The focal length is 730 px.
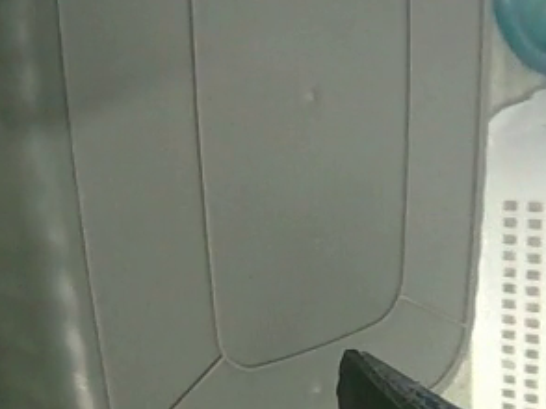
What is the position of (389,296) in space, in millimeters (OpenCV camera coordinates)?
(50, 40, 323)

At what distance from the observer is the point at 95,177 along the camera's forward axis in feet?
0.731

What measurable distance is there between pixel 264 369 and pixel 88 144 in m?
0.115

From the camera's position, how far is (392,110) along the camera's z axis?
1.011 ft

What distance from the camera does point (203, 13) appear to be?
24.2 cm

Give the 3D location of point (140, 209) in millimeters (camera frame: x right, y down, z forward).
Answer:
(-43, 2, 235)

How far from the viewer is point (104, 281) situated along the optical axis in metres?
0.230

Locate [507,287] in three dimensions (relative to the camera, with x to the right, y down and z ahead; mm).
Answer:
(143, 52, 466)

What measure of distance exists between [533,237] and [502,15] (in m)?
0.129

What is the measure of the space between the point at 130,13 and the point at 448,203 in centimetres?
17.9

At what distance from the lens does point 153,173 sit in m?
0.236

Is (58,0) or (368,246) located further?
(368,246)

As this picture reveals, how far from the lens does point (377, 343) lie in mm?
322

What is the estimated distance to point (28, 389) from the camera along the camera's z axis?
0.236 m

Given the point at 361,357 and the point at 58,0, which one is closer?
the point at 361,357

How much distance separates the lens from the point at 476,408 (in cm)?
49.3

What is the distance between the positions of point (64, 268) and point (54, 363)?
32 mm

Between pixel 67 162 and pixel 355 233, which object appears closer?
pixel 67 162

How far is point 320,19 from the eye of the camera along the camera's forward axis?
10.85 inches

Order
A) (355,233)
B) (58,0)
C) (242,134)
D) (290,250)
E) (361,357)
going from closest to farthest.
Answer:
(361,357)
(58,0)
(242,134)
(290,250)
(355,233)

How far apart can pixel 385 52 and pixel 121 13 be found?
0.119 metres

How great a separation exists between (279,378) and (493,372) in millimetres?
245

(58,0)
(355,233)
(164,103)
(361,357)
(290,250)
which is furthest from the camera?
(355,233)
